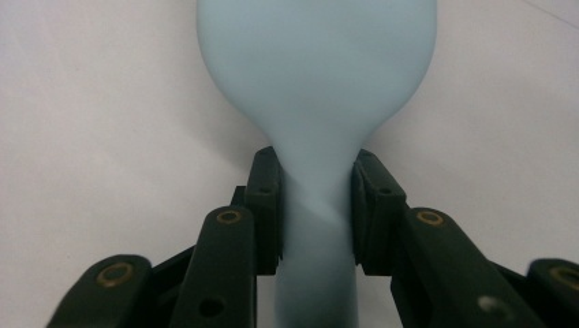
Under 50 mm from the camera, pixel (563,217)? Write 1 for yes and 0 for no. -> 0
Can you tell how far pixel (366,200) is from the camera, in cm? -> I'd estimate 7.5 cm.
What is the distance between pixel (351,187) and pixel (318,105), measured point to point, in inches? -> They're about 1.0 in apart.
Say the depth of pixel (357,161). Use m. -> It's about 0.086 m away.
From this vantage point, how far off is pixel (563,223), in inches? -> Maybe 4.7 in.
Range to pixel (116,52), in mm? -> Somewhere near 120 mm.
